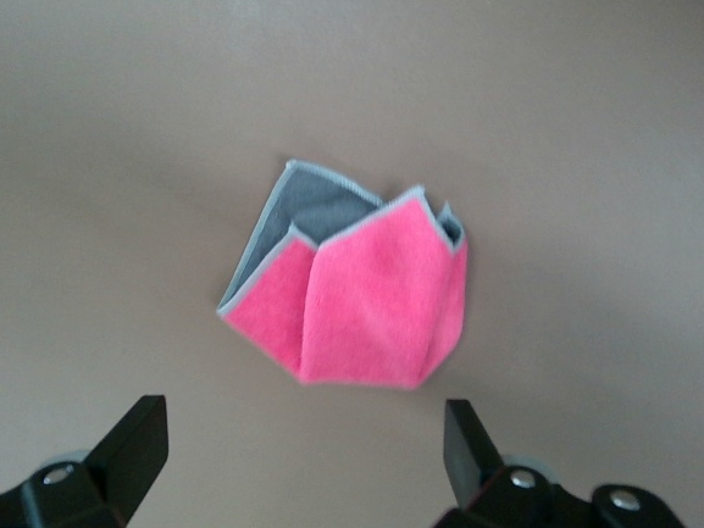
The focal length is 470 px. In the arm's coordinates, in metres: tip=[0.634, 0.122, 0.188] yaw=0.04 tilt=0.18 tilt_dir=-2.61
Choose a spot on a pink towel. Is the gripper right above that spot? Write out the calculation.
Pink towel: at (347, 289)
Where the gripper would land: (360, 277)
Gap right in the picture ≈ -0.009 m
Gap up in the picture ≈ -0.009 m
Picture right, in the arm's axes = (cos(yaw), sin(yaw)) = (cos(0.04), sin(0.04)) = (0.999, 0.040)
Picture up, in the arm's axes = (-sin(yaw), cos(yaw)) = (-0.040, 0.999)
Move = gap right * picture right + gap up * picture up = -0.009 * (0.999, 0.040) + (-0.009) * (-0.040, 0.999) = (-0.009, -0.009) m
New position = tip + move = (0.634, 0.122) + (-0.009, -0.009) = (0.625, 0.113) m
Length of the move = sqrt((-0.009)^2 + (-0.009)^2) = 0.013 m
Lined up (within 0.02 m)? 0.013 < 0.02, so yes
